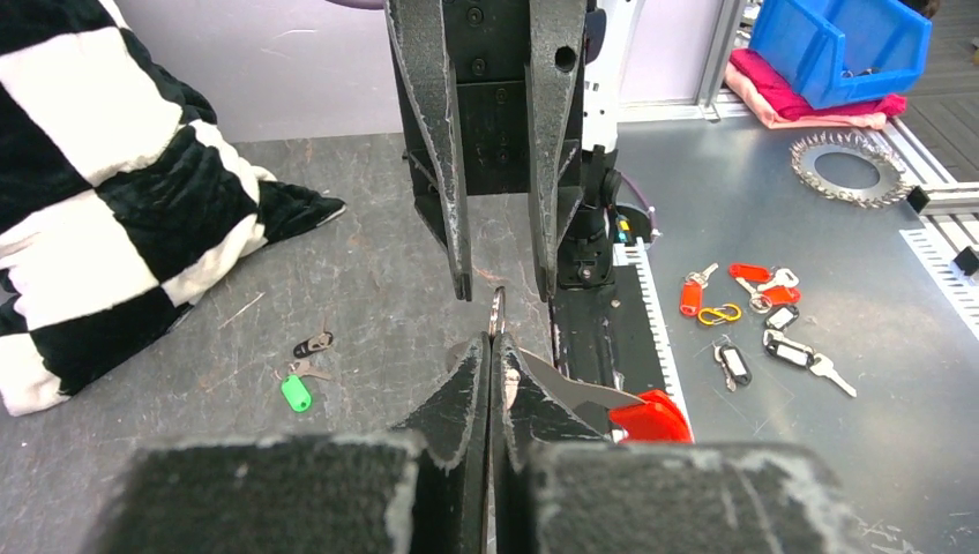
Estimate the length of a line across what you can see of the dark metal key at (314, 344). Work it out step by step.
True span ~ 5.0 cm
Endpoints: (293, 355), (333, 336)
Span in the image = sqrt((333 - 293)**2 + (355 - 336)**2) = 44 px
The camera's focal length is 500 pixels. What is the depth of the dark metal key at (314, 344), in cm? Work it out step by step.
Distance = focal length * true span / span in the image = 500 * 5.0 / 44 = 56.8 cm
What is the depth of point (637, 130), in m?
0.83
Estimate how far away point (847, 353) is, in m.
0.54
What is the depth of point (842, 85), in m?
0.75
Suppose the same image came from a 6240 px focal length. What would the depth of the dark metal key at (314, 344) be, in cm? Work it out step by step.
Distance = focal length * true span / span in the image = 6240 * 5.0 / 44 = 709.1 cm
